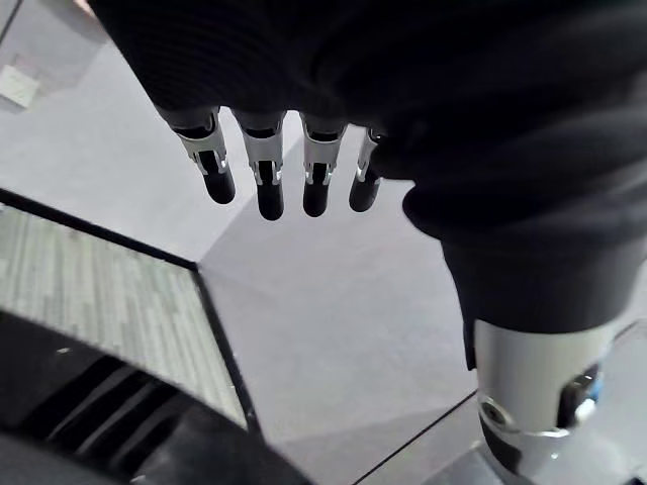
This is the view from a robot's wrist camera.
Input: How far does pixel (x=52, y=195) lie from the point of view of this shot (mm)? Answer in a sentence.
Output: The distance between the lens and pixel (x=52, y=195) is 960mm.
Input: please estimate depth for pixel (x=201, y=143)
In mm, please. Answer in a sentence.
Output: The estimated depth of pixel (x=201, y=143) from the camera is 130mm.
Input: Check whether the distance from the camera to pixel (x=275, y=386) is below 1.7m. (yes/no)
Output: Yes
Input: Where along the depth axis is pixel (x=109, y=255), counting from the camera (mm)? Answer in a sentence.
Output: Pixel (x=109, y=255) sits 1076mm from the camera.
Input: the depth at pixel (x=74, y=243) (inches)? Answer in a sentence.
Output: Looking through the camera, pixel (x=74, y=243) is about 39.4in away.
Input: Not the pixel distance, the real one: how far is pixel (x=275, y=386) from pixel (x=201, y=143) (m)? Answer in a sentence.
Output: A straight line from pixel (x=275, y=386) to pixel (x=201, y=143) would be 0.969m long.
